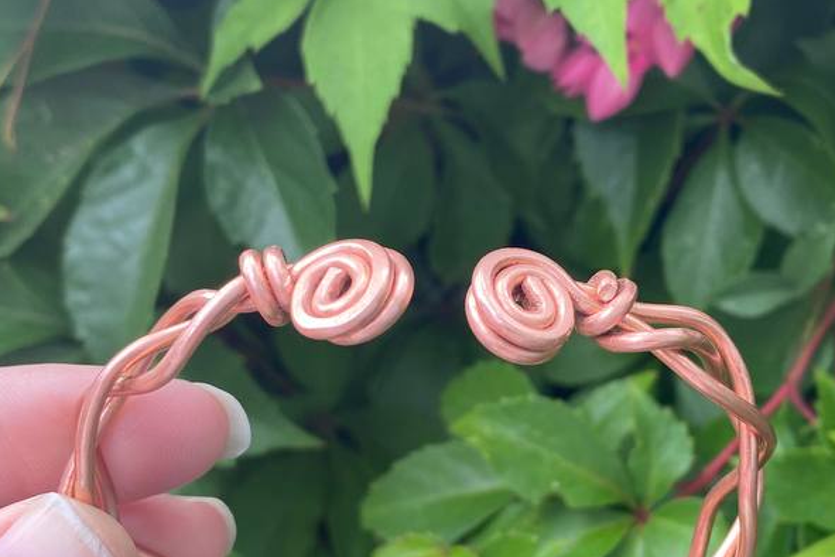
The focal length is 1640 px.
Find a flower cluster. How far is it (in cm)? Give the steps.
Pixel: (581, 54)
Opposite edges: (496, 2), (678, 74)
Apparent size = sqrt((678 - 496)^2 + (74 - 2)^2) = 196 px
Actual size: about 4.4 cm
Distance = focal length * actual size / apparent size = 1640 * 4.4 / 196 = 36.8 cm
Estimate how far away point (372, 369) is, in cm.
43.3
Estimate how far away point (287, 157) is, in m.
0.37
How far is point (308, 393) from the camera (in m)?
0.42
